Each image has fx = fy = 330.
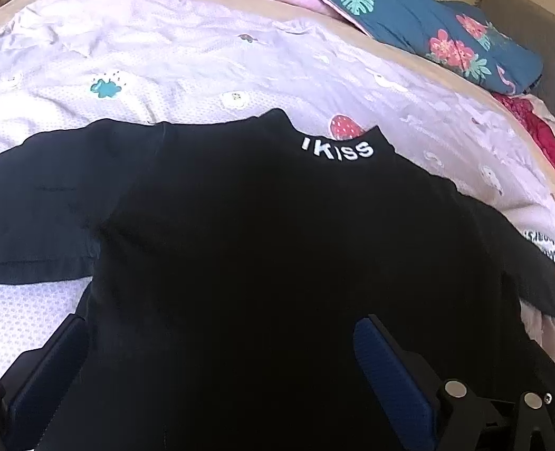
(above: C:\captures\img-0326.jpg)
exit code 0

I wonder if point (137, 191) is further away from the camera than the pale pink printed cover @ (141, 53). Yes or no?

no

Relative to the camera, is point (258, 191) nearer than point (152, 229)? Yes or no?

no

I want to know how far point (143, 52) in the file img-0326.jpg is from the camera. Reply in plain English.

Point (143, 52) in the file img-0326.jpg is at a depth of 39.1 cm.

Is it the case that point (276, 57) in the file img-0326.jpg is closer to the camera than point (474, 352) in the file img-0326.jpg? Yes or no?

no

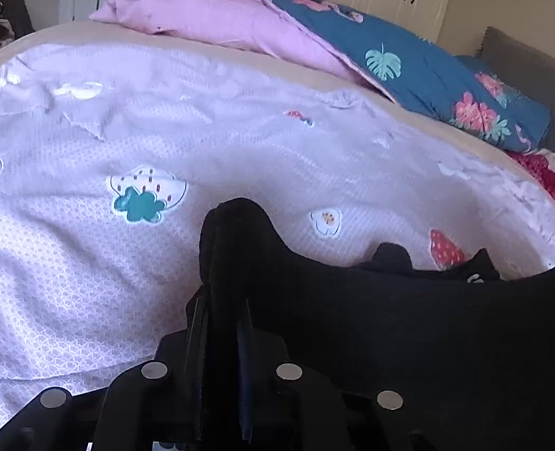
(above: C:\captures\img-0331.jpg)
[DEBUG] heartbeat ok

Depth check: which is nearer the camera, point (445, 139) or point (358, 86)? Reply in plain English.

Of point (445, 139) and point (358, 86), the camera is closer to point (445, 139).

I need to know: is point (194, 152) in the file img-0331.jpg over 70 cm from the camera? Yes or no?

no

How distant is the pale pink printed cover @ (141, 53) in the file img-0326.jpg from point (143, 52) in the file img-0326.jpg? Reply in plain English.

The direct distance between point (143, 52) in the file img-0326.jpg and the pale pink printed cover @ (141, 53) in the file img-0326.jpg works out to 0.5 cm.

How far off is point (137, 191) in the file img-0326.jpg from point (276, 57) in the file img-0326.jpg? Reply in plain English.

As the crow flies, point (276, 57) in the file img-0326.jpg to point (137, 191) in the file img-0326.jpg is 37.6 cm.

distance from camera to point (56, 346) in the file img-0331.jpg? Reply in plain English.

Measured from the camera, point (56, 346) in the file img-0331.jpg is 12.6 cm away.

